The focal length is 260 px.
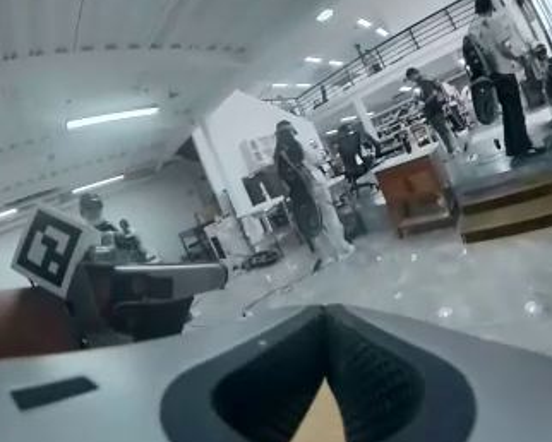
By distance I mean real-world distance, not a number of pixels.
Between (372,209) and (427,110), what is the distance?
1.853 m

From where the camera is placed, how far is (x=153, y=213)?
575.7 cm

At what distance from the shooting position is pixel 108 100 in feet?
9.842

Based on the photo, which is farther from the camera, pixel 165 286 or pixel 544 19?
pixel 544 19

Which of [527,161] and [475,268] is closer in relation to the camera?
[475,268]

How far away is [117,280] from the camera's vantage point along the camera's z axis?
0.725 ft

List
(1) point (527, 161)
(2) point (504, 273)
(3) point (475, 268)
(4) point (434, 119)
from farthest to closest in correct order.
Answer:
(4) point (434, 119) > (1) point (527, 161) > (3) point (475, 268) > (2) point (504, 273)

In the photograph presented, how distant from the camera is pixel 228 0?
80.43 inches

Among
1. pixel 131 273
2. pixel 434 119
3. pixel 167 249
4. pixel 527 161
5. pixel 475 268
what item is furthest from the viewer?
pixel 167 249

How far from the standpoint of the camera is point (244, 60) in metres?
3.174

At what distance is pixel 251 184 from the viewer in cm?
452.8

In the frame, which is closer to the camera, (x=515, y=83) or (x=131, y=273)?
(x=131, y=273)

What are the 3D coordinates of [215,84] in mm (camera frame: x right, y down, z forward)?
(-1032, -2115, 3751)

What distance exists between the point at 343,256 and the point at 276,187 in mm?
2018

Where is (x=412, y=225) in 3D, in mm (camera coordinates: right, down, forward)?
(1336, 74, 2333)

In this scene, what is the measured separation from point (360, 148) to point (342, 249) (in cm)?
188.7

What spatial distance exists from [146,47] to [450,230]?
360.0cm

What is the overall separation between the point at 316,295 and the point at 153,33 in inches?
117.96

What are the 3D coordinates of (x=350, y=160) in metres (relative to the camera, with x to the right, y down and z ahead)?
(1.131, -0.921, 3.736)

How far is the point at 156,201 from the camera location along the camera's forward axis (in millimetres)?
5806

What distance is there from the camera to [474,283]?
50.48 inches

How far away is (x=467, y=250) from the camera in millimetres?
1603

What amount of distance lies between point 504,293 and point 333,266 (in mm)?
1696
